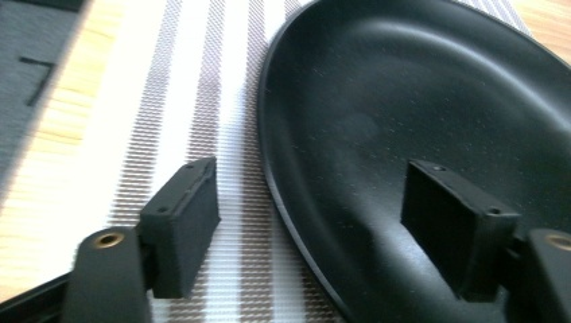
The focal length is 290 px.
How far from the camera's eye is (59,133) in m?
0.112

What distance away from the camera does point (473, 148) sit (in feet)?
0.524

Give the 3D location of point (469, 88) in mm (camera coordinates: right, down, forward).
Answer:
(114, -46, 180)

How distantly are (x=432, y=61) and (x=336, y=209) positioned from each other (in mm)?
131

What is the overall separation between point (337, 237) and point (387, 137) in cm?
7.2

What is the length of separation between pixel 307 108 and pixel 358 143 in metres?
0.030

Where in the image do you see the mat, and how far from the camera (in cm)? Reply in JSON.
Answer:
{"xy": [222, 81], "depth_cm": 14.2}

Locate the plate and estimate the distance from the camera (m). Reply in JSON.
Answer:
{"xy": [416, 101], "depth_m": 0.165}

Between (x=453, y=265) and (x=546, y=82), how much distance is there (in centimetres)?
17.4

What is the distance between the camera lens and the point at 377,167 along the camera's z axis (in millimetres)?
134

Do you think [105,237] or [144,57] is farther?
[144,57]

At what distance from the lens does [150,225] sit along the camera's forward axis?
0.203 feet

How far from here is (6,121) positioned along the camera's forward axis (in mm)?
734

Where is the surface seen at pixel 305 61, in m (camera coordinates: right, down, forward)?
(0.009, -0.049, 0.143)

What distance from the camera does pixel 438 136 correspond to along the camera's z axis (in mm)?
157

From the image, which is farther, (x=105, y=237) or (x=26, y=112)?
(x=26, y=112)

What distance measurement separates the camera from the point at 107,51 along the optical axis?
13.4 centimetres

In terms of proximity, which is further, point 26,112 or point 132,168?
point 26,112

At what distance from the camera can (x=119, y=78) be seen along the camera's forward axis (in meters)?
0.129
